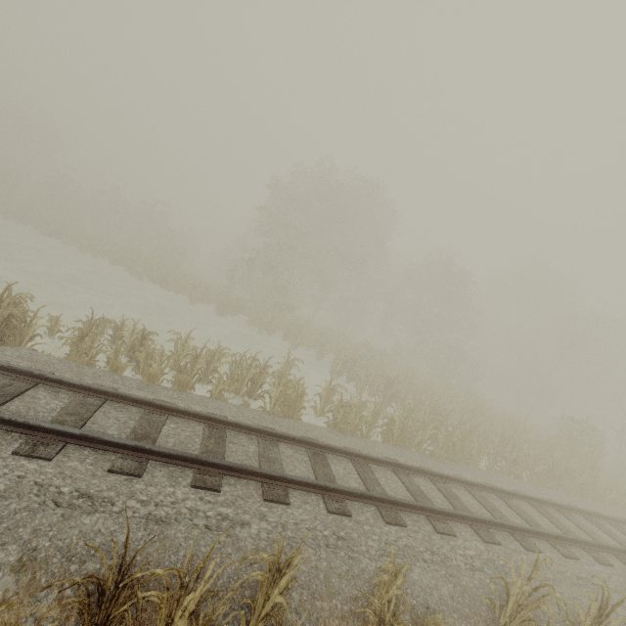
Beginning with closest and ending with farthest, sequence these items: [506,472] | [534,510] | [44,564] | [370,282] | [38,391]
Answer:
[44,564]
[38,391]
[534,510]
[506,472]
[370,282]

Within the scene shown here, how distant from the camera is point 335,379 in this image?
60.6ft

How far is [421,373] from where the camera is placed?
96.6ft

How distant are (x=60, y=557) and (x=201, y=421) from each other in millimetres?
3381

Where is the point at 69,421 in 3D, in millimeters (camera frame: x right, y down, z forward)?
(-4119, 1832, 5305)

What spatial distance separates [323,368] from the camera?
20.1 metres

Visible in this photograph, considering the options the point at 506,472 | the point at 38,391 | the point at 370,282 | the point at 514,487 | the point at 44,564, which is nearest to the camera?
the point at 44,564

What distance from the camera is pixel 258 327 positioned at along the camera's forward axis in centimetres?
2272

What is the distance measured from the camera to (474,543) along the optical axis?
21.1 ft

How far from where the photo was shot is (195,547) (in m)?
4.20

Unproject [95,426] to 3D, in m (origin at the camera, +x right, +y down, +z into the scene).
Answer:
(-3.81, 2.00, 5.48)

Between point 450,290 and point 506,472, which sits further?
point 450,290

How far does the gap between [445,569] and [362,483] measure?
6.69 feet

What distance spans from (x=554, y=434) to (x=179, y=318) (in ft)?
76.3

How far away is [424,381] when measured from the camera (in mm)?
22250

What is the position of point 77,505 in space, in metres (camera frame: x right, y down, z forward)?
(-3.09, 2.53, 4.12)

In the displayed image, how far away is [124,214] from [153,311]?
2939cm

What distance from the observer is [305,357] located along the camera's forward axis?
2109 centimetres

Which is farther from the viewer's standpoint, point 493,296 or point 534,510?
point 493,296

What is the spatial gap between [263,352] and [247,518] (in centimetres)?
1384

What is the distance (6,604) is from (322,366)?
18.4 m

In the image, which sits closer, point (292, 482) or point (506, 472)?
point (292, 482)

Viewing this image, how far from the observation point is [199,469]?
5.33 metres
